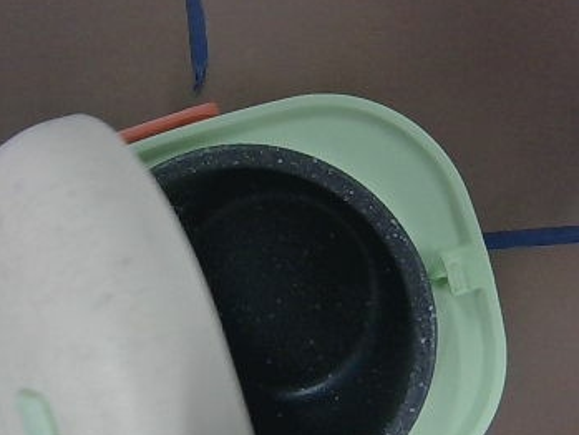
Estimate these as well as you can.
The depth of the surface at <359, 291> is 15.3 in.
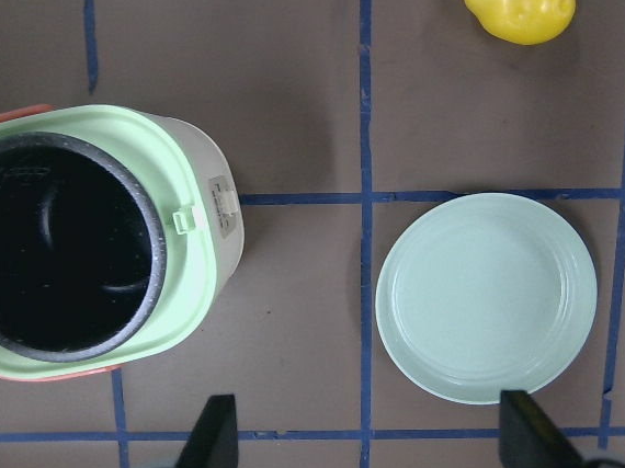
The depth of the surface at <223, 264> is 13.5 in.
